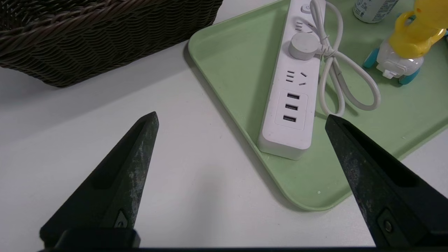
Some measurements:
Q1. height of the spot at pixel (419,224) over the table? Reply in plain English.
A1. It's 16.0 cm up.

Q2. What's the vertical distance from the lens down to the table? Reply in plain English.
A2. The camera is at 22.8 cm.

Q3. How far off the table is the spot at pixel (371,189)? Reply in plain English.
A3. It's 14.3 cm up.

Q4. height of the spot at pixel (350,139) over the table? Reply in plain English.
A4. It's 13.8 cm up.

